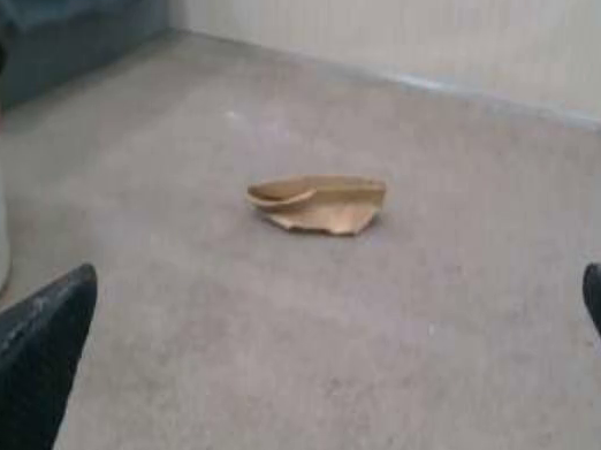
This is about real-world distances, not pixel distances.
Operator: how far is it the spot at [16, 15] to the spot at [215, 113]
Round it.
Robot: I get 15 inches.
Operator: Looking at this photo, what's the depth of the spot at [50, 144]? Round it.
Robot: About 39 inches.
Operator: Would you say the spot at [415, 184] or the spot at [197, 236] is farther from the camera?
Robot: My answer is the spot at [415, 184].
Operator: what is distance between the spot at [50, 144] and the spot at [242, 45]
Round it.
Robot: My estimate is 26 inches.
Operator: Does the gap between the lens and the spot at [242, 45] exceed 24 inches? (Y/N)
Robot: Y.
